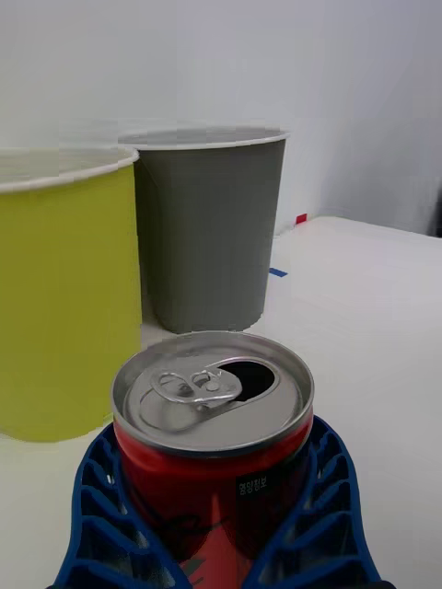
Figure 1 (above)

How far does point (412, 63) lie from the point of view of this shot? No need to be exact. 38 inches
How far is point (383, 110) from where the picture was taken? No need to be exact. 37 inches
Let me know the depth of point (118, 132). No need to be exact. 18 inches
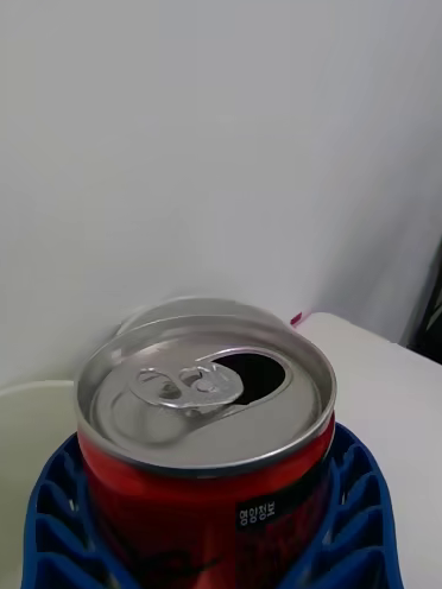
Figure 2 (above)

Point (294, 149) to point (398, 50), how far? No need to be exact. 13 inches
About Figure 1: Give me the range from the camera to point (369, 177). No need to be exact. 39 inches
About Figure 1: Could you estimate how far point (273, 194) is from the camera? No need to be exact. 16 inches
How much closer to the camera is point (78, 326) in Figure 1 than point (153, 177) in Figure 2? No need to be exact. 8 inches
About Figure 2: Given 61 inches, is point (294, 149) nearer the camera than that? yes
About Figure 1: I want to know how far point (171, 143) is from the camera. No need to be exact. 19 inches
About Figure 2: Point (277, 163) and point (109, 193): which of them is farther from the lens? point (277, 163)
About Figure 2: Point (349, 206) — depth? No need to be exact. 36 inches
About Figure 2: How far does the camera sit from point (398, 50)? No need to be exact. 32 inches
